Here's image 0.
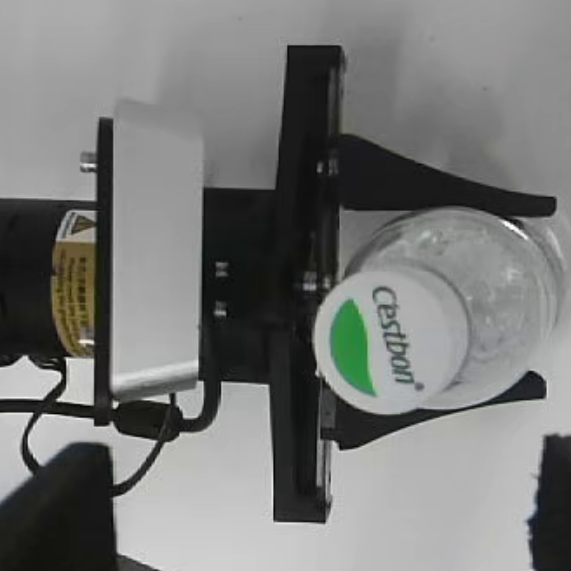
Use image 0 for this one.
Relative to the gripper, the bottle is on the right.
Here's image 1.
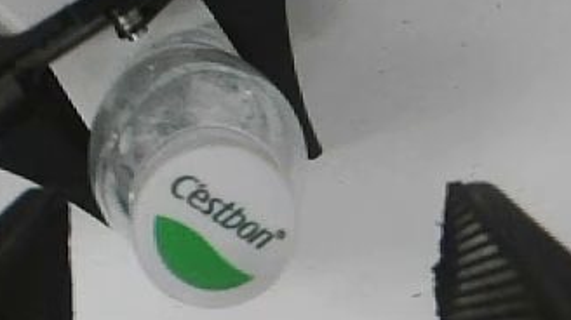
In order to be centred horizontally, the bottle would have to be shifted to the right.
